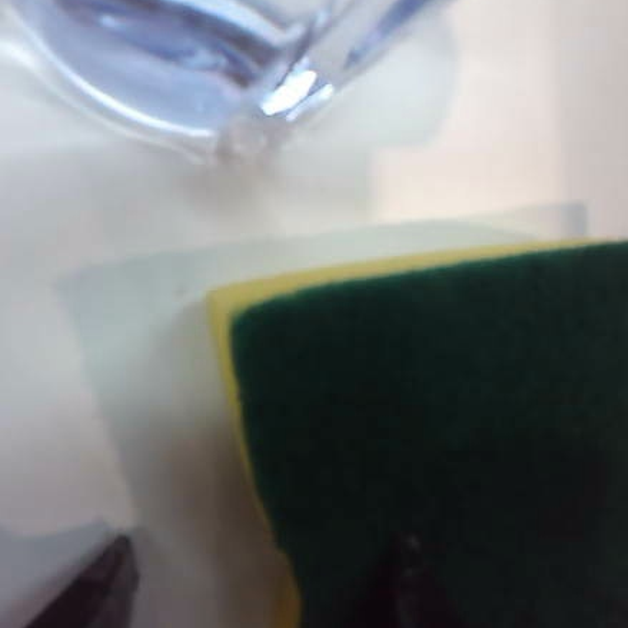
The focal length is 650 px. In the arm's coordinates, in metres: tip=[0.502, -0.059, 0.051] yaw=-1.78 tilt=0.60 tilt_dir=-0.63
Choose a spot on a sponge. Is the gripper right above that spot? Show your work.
Sponge: pixel (467, 432)
Going straight down, the gripper lands at: (249, 545)
Error right in the image ≈ 0.030 m
Error up in the image ≈ 0.020 m
Image right, in the arm's axes = (cos(yaw), sin(yaw)) = (cos(-1.78), sin(-1.78)) = (-0.208, -0.978)
Image up, in the arm's axes = (-sin(yaw), cos(yaw)) = (0.978, -0.208)
Move = error right × image right + error up × image up = 0.030 × (-0.208, -0.978) + 0.020 × (0.978, -0.208) = (0.013, -0.033) m
Goal = tip + move = (0.502, -0.059) + (0.013, -0.033) = (0.515, -0.092) m
Length of the move = √(0.013² + (-0.033)²) = 0.035 m
Lined up (within 0.02 m)? 0.035 ≥ 0.02, so no
